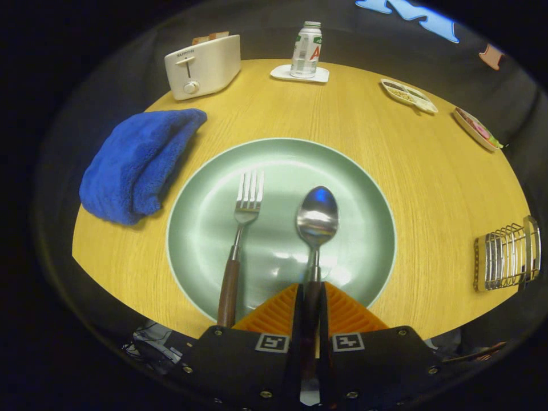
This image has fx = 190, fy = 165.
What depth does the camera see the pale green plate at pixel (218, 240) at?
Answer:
168 mm from the camera.
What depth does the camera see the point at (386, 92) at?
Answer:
355 mm from the camera.
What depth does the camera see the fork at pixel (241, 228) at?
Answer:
169 mm from the camera.
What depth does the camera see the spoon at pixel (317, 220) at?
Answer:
163 mm from the camera.
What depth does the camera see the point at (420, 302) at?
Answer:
125 mm from the camera.
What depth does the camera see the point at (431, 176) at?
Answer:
207 mm from the camera.
